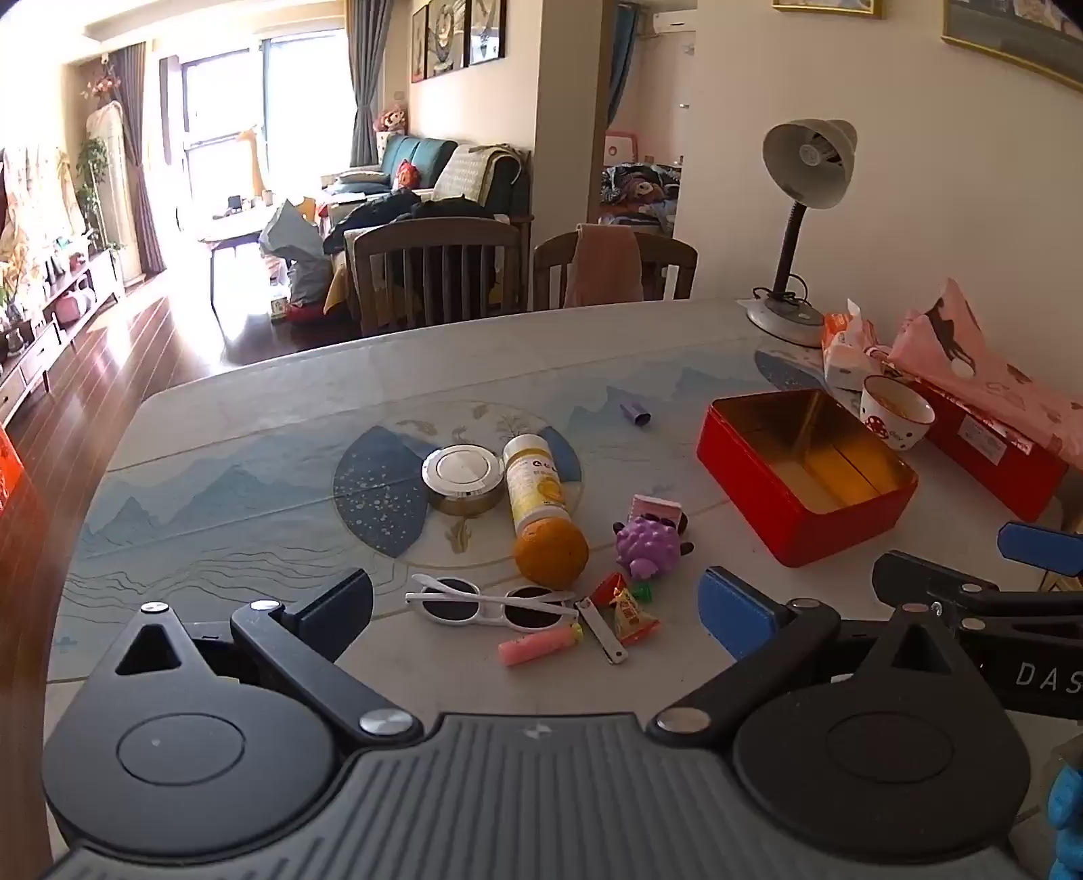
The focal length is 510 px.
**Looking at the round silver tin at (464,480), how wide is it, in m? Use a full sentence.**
The physical width of the round silver tin at (464,480) comes out to 0.070 m.

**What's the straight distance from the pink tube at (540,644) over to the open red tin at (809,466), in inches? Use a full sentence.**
A straight line from the pink tube at (540,644) to the open red tin at (809,466) would be 15.2 in long.

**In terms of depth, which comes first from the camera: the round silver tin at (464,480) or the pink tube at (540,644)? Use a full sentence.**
In the comparison between the round silver tin at (464,480) and the pink tube at (540,644), the closer to the camera is the pink tube.

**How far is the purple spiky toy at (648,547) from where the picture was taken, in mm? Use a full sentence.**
The purple spiky toy at (648,547) has a depth from the camera of 363 mm.

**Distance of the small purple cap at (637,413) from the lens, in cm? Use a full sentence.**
The distance between the lens and the small purple cap at (637,413) is 55.4 cm.

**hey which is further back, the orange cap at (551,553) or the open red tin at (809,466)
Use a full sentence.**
Looking at the orange cap at (551,553) and the open red tin at (809,466), the one further back is the open red tin.

